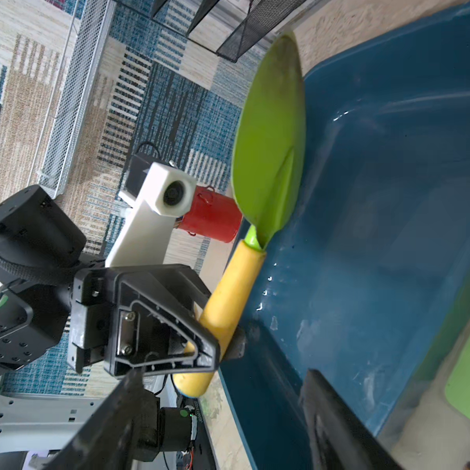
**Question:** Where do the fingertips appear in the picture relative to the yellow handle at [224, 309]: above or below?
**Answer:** below

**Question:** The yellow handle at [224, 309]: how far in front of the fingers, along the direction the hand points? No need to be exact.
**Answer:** 66 mm

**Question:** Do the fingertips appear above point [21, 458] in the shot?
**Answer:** yes

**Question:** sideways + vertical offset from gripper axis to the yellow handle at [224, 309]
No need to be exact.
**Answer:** left 1 mm, down 26 mm

